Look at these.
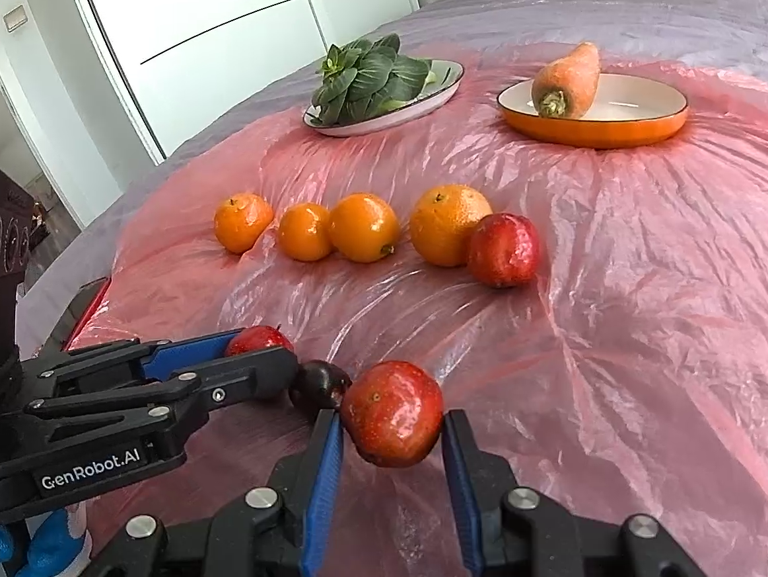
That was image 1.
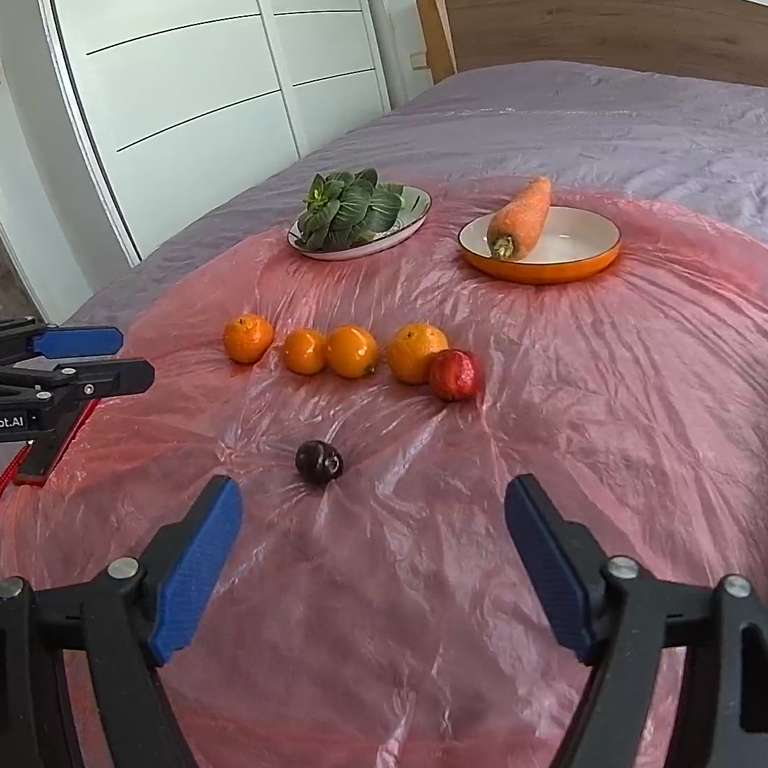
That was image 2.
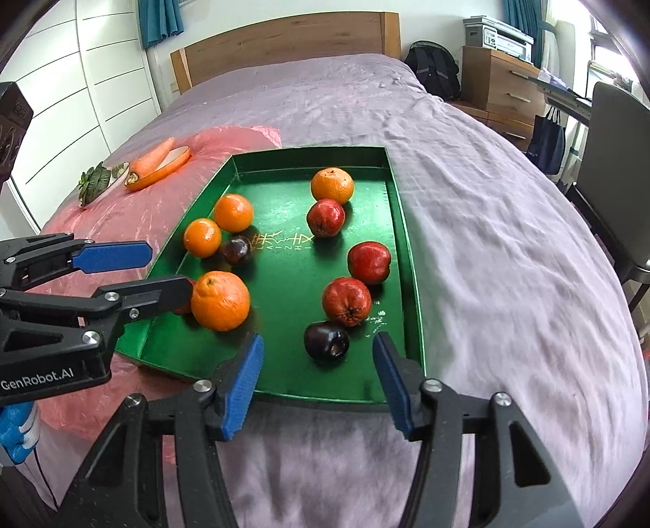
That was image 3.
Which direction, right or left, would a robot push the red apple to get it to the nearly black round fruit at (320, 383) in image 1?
left
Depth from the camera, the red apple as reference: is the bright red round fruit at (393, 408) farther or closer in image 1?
closer
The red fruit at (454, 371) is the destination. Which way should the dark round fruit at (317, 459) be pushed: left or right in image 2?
right
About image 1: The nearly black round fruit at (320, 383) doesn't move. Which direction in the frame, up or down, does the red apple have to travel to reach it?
down
